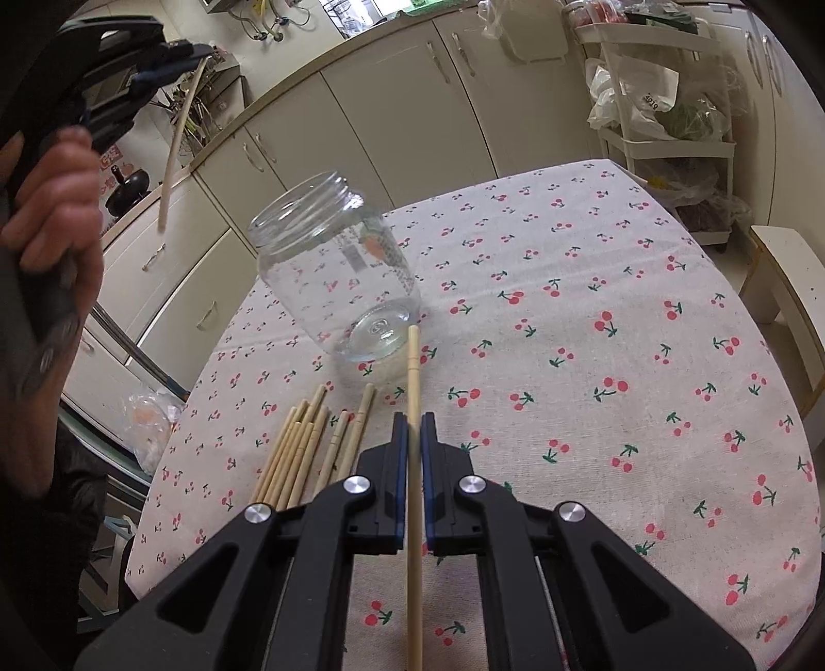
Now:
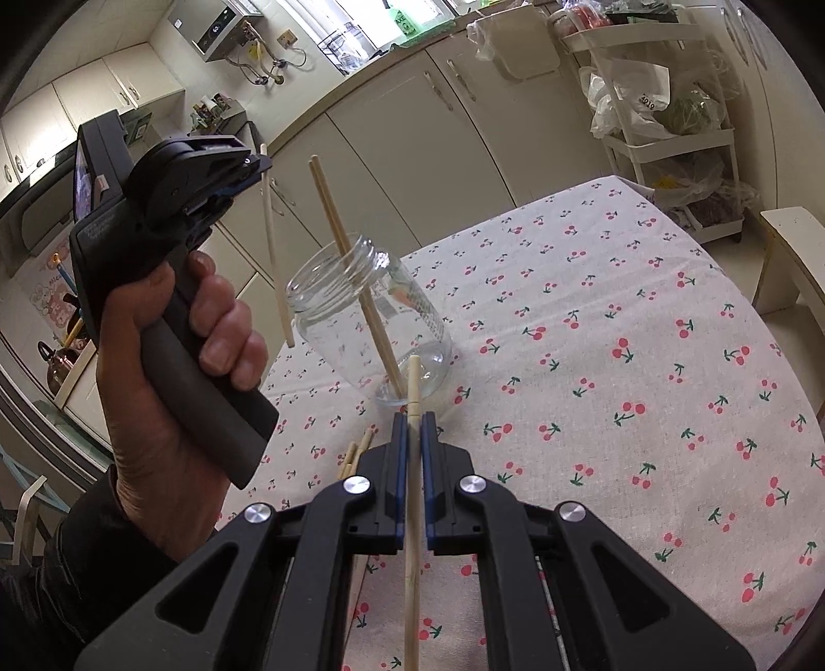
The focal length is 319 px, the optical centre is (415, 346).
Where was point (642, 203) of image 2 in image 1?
[635, 188]
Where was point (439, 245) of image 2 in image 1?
[417, 206]
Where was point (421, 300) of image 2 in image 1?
[392, 249]
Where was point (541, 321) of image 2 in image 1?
[519, 286]
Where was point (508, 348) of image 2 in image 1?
[481, 310]
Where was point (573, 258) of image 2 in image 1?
[558, 229]
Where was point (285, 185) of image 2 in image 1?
[269, 141]
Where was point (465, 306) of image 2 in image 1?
[439, 266]
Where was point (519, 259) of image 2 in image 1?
[500, 225]
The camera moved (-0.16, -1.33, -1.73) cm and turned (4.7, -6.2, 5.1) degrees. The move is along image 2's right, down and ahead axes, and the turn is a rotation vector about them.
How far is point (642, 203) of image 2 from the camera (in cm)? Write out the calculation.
In image 1: (635, 188)
Lens distortion: too large to triangulate
Depth ~ 22.6 cm
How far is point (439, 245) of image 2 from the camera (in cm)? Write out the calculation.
In image 1: (417, 206)
Lens distortion: too large to triangulate
Depth ~ 38.9 cm
